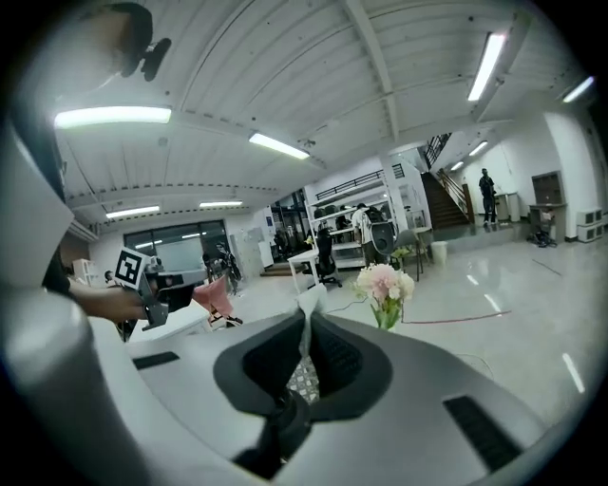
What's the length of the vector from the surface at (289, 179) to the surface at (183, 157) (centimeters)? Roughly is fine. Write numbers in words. two hundred eighty-nine centimetres
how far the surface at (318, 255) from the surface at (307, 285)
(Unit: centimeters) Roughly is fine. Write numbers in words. ninety-seven centimetres
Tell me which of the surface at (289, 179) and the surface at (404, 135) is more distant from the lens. the surface at (289, 179)
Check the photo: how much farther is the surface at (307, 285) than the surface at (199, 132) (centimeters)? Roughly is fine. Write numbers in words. one hundred seventy-five centimetres
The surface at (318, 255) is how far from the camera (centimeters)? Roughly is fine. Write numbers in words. two hundred fifty-three centimetres
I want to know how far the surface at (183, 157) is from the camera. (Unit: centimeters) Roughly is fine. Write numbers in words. one hundred seventy-one centimetres
